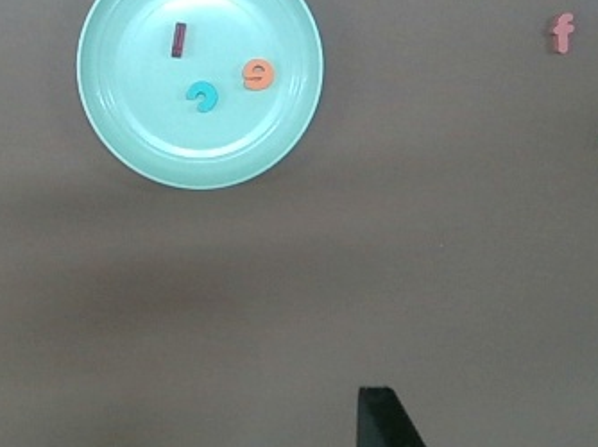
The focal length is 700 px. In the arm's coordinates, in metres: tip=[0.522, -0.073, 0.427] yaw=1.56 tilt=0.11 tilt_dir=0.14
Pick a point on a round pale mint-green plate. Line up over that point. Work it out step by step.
Round pale mint-green plate: at (242, 15)
Where the gripper would land: (177, 113)
Offset right in the image ≈ 0.055 m
Offset up in the image ≈ 0.080 m
Image right, in the arm's axes = (cos(yaw), sin(yaw)) = (cos(1.56), sin(1.56)) = (0.011, 1.000)
Image up, in the arm's axes = (-sin(yaw), cos(yaw)) = (-1.000, 0.011)
Move = offset right × image right + offset up × image up = 0.055 × (0.011, 1.000) + 0.080 × (-1.000, 0.011) = (-0.079, 0.056) m
Goal = tip + move = (0.522, -0.073) + (-0.079, 0.056) = (0.443, -0.017) m
Length of the move = √((-0.079)² + 0.056²) = 0.097 m
Lined up to begin with (within 0.02 m)? 0.097 ≥ 0.02, so no
